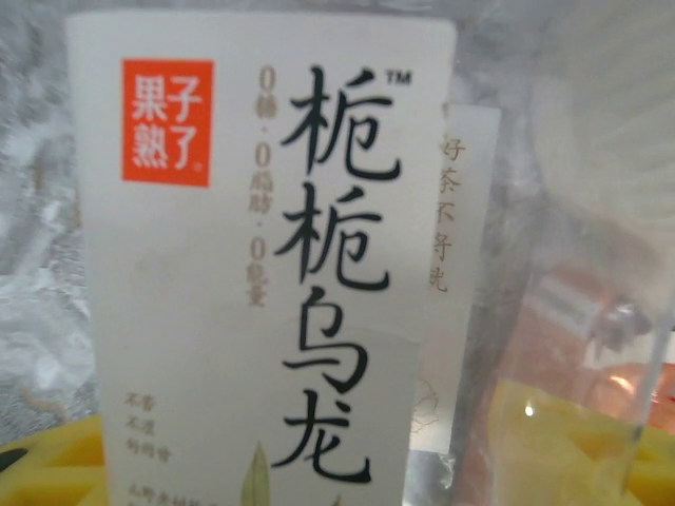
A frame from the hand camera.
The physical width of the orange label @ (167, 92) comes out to 10mm.
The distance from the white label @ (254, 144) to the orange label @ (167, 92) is 12mm.
